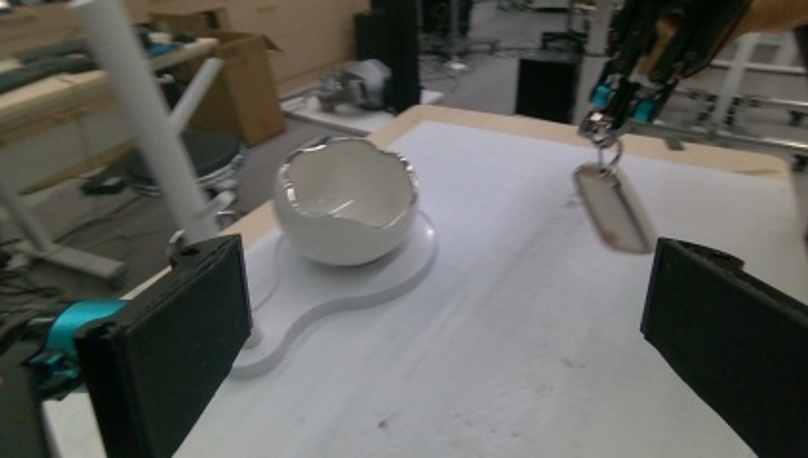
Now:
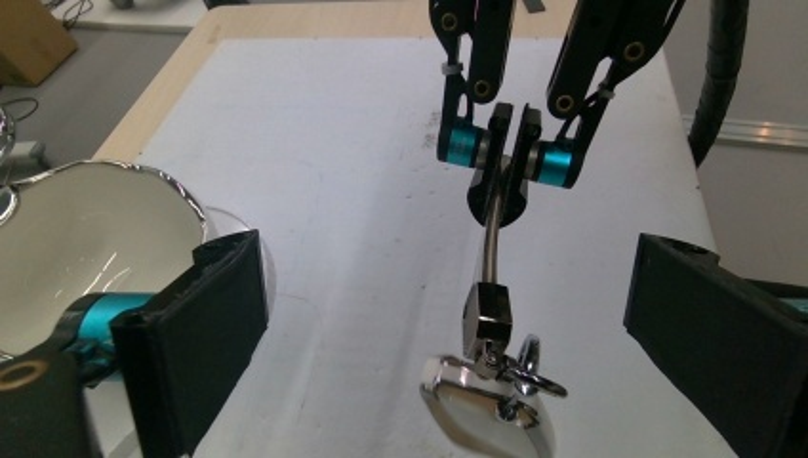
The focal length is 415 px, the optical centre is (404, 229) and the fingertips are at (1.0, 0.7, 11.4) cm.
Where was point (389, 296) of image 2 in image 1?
[520, 283]
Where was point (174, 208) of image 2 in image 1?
[396, 179]
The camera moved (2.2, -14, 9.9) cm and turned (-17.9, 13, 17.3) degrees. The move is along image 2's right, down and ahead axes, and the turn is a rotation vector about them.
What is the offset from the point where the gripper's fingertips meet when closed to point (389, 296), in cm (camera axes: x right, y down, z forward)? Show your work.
Same point in image 1: (520, 283)
Lens distortion: small
Without the rotation = (520, 283) rotated by (17.9, -13, -17.3) degrees = (416, 132)
Shift in y = 132 − 296 = -164 px
Pixels from centre = 132 − 229 = -97 px
Depth = (focal length × move down − pixels from centre × move ahead) / shift = (415 × (-14) − (-97) × 9.9) / (-164) = (-5810 − (-960.3)) / (-164) = -4849.7 / (-164) = 29.6 cm
Right of the camera = (x − centre x) × depth / focal length = (389 − 404) × 29.6 / 415 = -1.1 cm
Down from the camera = (y − centre y) × depth / focal length = (296 − 229) × 29.6 / 415 = 4.8 cm
From the fingertips = (right, down, depth) − fingertips = (-1.1, 4.8, 29.6) − (1.0, 0.7, 11.4) = (-2.1, 4.1, 18.2) cm
Would the fingertips close on that exact spot? no
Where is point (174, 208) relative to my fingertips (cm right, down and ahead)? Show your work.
Same point in image 1: (396, 179)
Lens distortion: small
Without the rotation = (396, 179) rotated by (17.9, -13, -17.3) degrees = (257, 55)
Shift in y = 55 − 208 = -153 px
Pixels from centre = 55 − 229 = -174 px
Depth = (focal length × move down − pixels from centre × move ahead) / shift = (415 × (-14) − (-174) × 9.9) / (-153) = (-5810 − (-1722.6)) / (-153) = -4087.4 / (-153) = 26.7 cm
Right of the camera = (x − centre x) × depth / focal length = (174 − 404) × 26.7 / 415 = -14.8 cm
Down from the camera = (y − centre y) × depth / focal length = (208 − 229) × 26.7 / 415 = -1.4 cm
From the fingertips = (right, down, depth) − fingertips = (-14.8, -1.4, 26.7) − (1.0, 0.7, 11.4) = (-15.8, -2.1, 15.3) cm
Would the fingertips close on that exact spot? no
